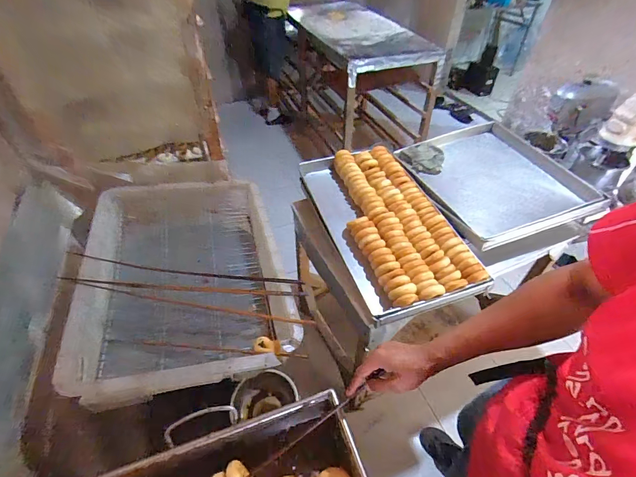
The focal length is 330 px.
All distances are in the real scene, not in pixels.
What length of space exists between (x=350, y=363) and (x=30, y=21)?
1479 mm

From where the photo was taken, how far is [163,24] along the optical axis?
1012 millimetres

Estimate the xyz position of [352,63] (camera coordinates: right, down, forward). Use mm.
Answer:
(191, -959, 1828)

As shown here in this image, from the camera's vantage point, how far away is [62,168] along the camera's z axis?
99.8 centimetres

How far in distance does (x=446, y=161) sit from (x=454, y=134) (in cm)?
14.3

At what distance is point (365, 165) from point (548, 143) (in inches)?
68.93

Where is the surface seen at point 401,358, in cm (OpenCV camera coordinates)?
(14.2, 20.6, 57.2)

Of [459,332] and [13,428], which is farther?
[13,428]

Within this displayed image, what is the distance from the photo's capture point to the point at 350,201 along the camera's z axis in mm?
1165

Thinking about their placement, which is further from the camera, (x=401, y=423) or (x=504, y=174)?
(x=401, y=423)

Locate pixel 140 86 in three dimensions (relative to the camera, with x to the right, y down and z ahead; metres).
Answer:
(-0.596, -0.509, 1.121)

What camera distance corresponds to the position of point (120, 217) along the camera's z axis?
38.98 inches

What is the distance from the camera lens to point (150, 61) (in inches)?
44.63

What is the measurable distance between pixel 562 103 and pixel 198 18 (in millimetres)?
2130

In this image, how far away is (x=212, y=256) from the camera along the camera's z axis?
1.030 metres

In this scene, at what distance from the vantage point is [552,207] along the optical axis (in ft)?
3.568

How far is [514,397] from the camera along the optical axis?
17.84 inches

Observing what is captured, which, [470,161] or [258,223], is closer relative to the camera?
[258,223]

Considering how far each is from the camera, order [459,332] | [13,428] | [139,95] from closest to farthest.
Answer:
[459,332]
[13,428]
[139,95]

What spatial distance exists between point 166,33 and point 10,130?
523 millimetres

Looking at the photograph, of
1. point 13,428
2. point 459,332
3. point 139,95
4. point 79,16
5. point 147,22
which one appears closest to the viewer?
point 459,332

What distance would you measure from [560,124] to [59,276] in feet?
8.823

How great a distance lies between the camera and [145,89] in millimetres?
1141
